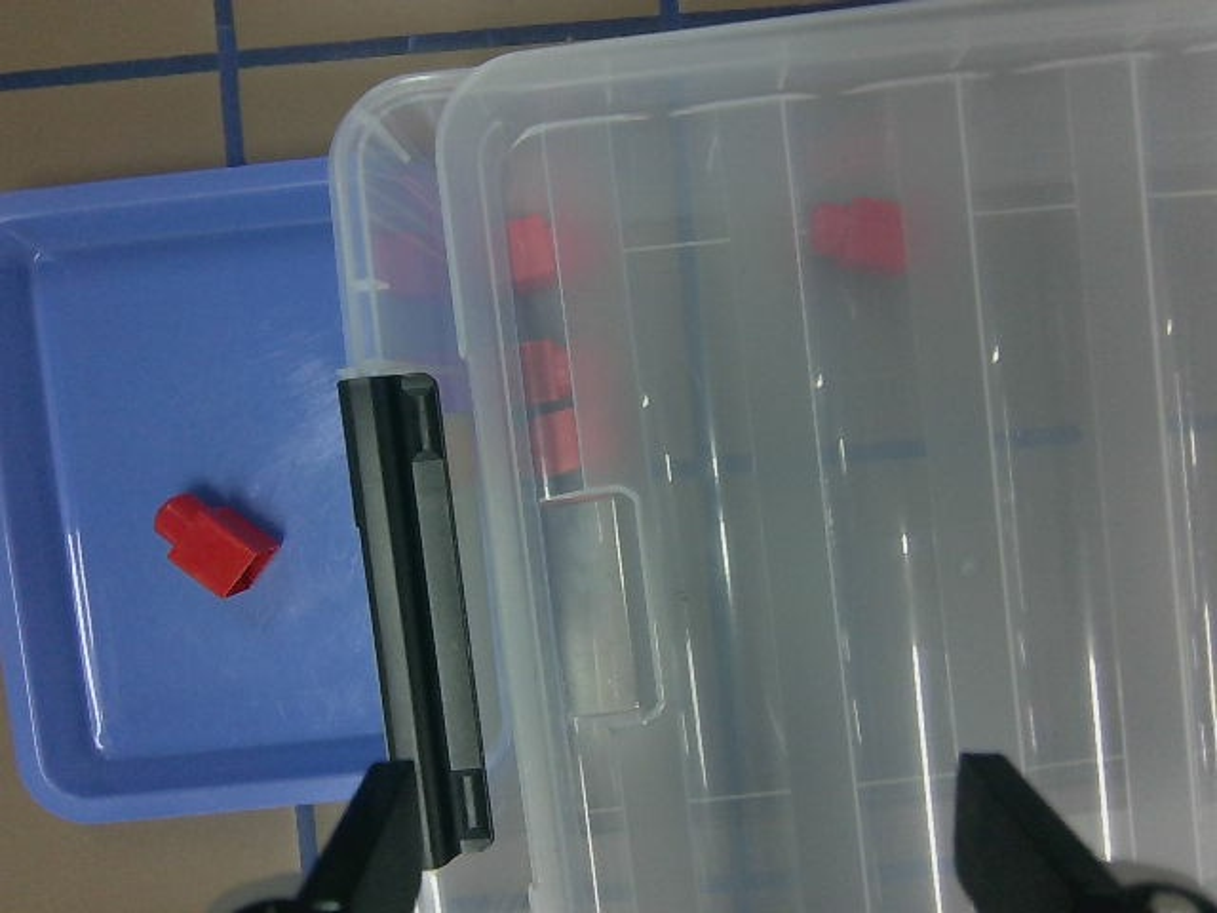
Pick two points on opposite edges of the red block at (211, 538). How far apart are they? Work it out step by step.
True size ≈ 3.8 cm
Edges: (187, 572), (232, 511)
Size in pixels = √((232 - 187)² + (572 - 511)²) = 76 px
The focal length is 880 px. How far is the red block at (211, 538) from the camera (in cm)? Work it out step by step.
Distance from the camera = focal length · true size / size in pixels = 880 · 3.8 / 76 = 44.0 cm
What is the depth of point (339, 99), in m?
0.471
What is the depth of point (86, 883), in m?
0.492
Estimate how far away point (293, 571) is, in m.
0.482
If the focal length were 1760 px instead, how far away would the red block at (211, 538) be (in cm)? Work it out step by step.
Distance from the camera = focal length · true size / size in pixels = 1760 · 3.8 / 76 = 88.0 cm
